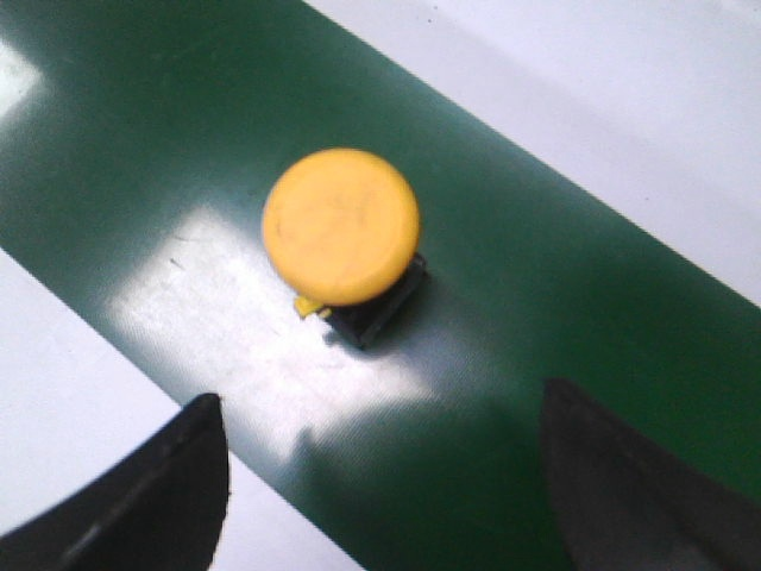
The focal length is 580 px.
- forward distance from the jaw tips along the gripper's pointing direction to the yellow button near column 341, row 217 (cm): 3.1
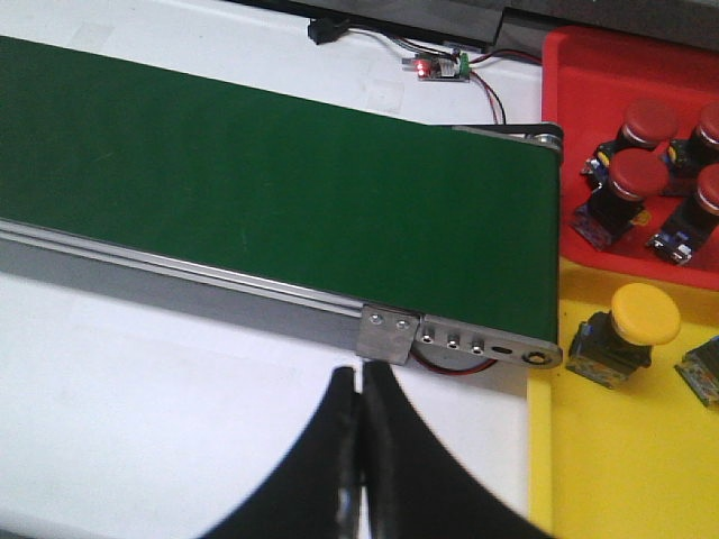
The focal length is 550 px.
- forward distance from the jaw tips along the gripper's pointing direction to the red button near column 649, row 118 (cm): 30.5
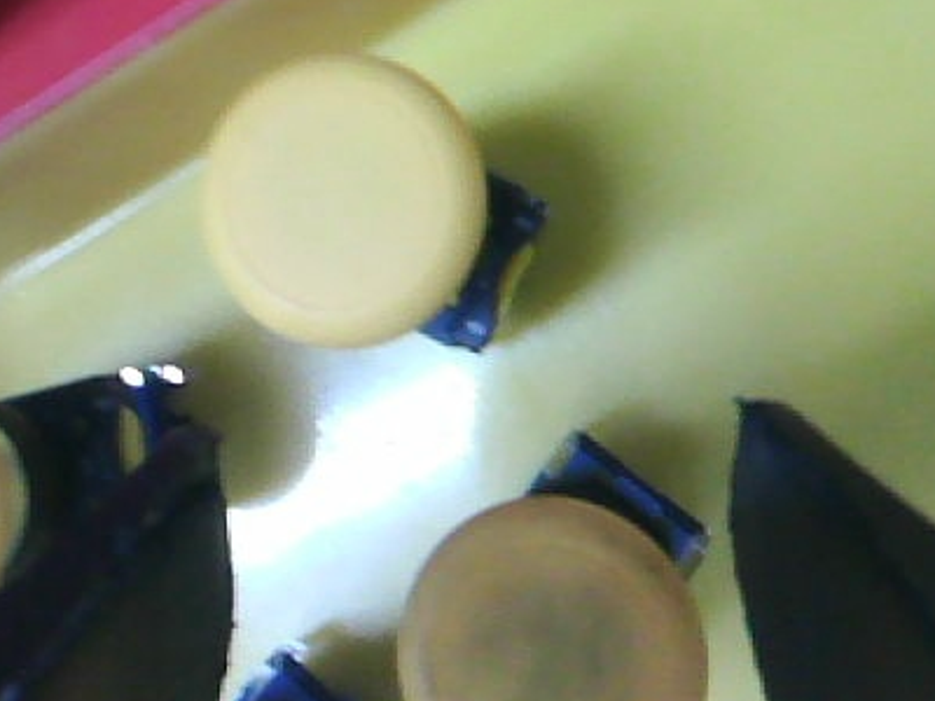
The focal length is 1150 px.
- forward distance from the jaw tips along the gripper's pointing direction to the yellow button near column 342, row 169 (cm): 4.2
